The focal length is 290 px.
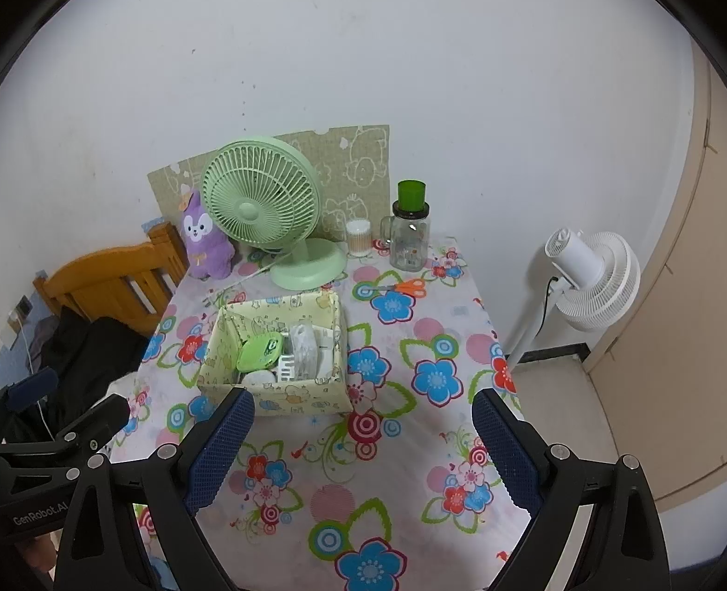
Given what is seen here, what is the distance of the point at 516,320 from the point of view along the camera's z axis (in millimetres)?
958

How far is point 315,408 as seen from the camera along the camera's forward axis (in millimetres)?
359

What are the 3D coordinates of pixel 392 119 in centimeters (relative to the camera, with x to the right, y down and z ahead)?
(6.1, -37.0, 51.5)

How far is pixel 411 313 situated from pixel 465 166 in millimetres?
370

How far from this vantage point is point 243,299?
58.3cm

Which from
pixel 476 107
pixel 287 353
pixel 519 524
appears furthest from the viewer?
pixel 476 107

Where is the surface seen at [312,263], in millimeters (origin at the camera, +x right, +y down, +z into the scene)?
(-110, -71, 616)

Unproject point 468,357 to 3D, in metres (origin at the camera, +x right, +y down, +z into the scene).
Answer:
(0.175, 0.101, 0.442)

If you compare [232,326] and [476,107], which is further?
[476,107]

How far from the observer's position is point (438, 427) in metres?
0.361

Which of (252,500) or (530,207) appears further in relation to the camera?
(530,207)

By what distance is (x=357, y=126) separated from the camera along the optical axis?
1.722ft

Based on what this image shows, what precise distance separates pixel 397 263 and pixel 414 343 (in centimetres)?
19.8

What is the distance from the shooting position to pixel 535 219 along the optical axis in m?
0.675

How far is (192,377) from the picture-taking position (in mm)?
440

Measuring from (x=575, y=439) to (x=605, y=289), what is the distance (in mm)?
851

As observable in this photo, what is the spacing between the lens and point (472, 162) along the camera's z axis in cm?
57.9

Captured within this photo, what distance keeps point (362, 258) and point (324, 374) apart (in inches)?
13.07

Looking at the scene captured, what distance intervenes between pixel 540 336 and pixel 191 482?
1367 millimetres

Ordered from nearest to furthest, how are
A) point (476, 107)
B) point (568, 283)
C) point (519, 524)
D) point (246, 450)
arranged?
1. point (519, 524)
2. point (246, 450)
3. point (476, 107)
4. point (568, 283)

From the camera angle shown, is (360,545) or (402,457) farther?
(402,457)

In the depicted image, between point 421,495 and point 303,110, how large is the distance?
69.6 centimetres

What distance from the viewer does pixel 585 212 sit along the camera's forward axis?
644 mm
